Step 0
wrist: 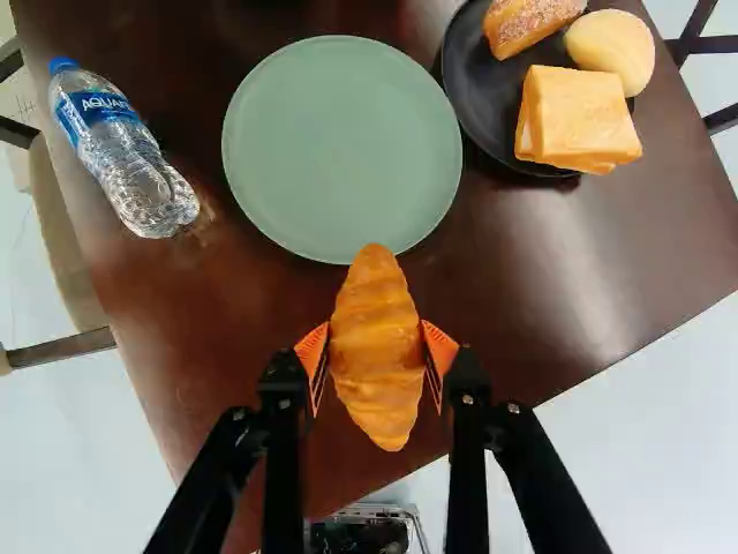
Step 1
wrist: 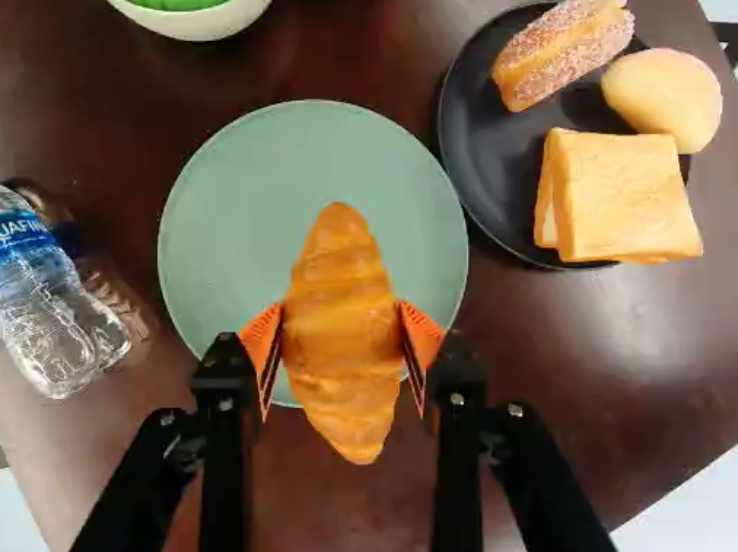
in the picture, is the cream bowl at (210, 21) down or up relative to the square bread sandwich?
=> up
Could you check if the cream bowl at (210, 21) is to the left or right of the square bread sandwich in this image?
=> left
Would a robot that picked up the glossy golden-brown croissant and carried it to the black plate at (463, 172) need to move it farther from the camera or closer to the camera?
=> farther
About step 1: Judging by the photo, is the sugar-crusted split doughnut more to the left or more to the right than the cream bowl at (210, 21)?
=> right
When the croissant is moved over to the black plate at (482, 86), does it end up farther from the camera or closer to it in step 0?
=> farther
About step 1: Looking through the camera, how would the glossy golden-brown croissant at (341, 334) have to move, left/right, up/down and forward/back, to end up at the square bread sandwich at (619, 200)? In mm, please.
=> right 228, up 85, forward 121
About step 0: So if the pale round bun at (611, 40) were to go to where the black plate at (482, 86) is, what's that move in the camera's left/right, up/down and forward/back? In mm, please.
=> left 135, down 32, forward 36
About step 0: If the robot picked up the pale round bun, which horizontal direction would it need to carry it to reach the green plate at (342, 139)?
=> left
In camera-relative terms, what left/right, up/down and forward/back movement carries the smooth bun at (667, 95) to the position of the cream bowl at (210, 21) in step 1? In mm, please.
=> left 374, up 38, back 31
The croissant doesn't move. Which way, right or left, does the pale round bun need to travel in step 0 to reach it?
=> left
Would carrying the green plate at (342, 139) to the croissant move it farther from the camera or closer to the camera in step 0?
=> closer
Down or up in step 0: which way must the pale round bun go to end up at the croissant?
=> down
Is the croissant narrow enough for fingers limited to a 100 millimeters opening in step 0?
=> yes
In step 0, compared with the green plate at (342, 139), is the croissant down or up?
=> down
